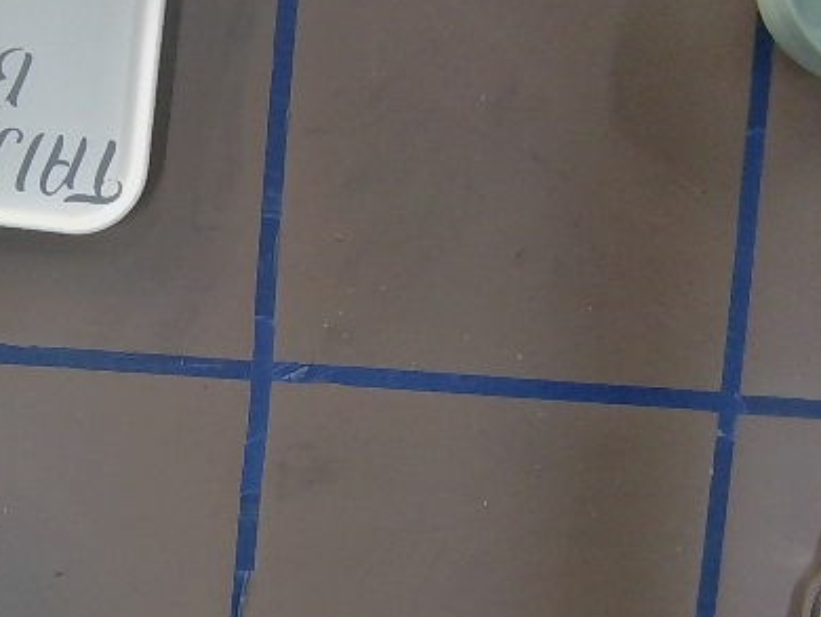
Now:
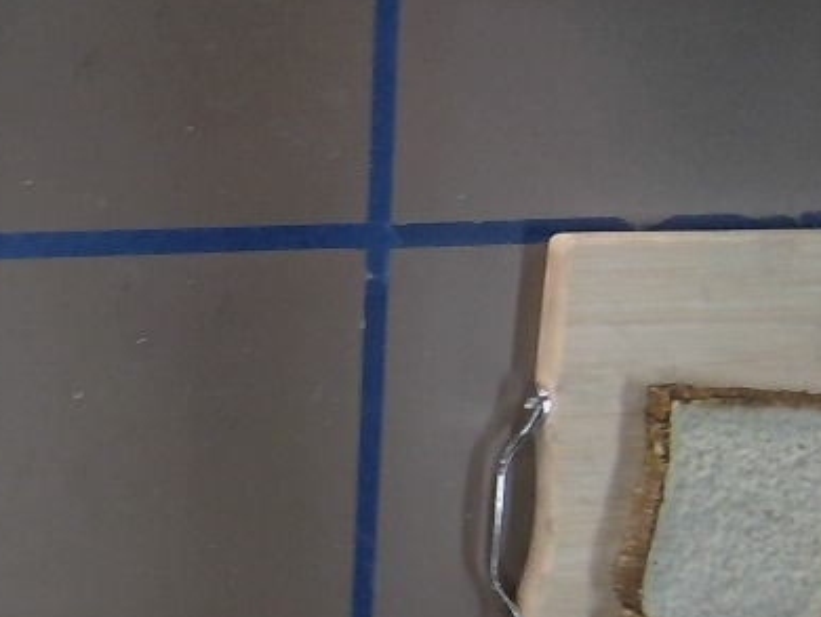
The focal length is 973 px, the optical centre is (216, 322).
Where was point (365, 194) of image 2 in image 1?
[721, 369]
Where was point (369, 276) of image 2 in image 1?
[720, 434]
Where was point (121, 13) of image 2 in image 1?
[549, 222]
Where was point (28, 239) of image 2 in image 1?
[461, 379]
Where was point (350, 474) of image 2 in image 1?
[692, 594]
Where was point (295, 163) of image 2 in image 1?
[668, 340]
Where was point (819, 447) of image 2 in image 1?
out of view
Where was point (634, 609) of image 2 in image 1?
out of view
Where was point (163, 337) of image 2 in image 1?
[553, 465]
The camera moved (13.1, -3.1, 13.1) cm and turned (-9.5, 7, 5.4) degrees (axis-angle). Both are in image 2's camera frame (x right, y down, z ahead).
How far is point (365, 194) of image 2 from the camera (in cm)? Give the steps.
Match in image 1: (721, 369)
Lens distortion: small
Without the rotation = (721, 369) rotated by (9.5, -7, -5.4) degrees = (577, 169)
Shift in x = 577 - 365 = 212 px
Pixels from centre = 577 - 216 = 361 px
Depth = (focal length * move right - pixels from centre * move ahead) / shift = (973 * 13.1 - 361 * 13.1) / 212 = (12746.3 - 4729.1) / 212 = 8017.2 / 212 = 37.8 cm
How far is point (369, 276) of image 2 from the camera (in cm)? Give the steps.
Match in image 1: (720, 434)
Lens distortion: small
Without the rotation = (720, 434) rotated by (9.5, -7, -5.4) degrees = (577, 231)
Shift in x = 577 - 369 = 208 px
Pixels from centre = 577 - 216 = 361 px
Depth = (focal length * move right - pixels from centre * move ahead) / shift = (973 * 13.1 - 361 * 13.1) / 208 = (12746.3 - 4729.1) / 208 = 8017.2 / 208 = 38.5 cm
